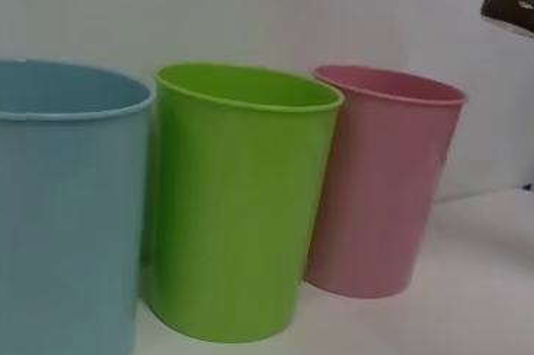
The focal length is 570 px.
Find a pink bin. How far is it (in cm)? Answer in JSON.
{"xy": [380, 179], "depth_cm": 56.0}
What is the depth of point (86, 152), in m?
0.349
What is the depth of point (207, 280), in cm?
48.6
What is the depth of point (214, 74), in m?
0.563
